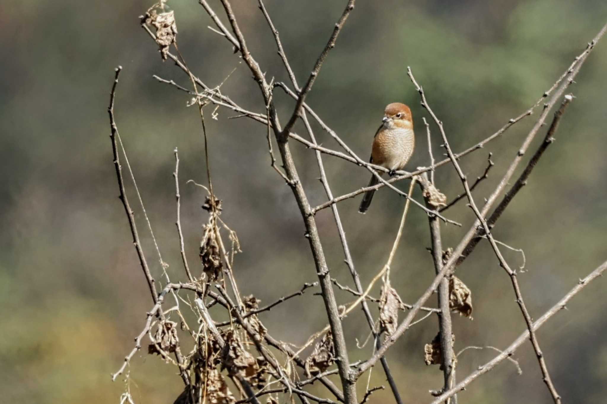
Operator: Report the longest visible dimension of the dried leaf seen at 210,254.
Robot: 9 cm
Operator: How far should the jaws open to grab the curled brown leaf seen at 389,309?
Robot: 4 cm
Operator: The curled brown leaf seen at 389,309 vs the thin twig seen at 124,193: which is larger in real life?
Robot: the thin twig
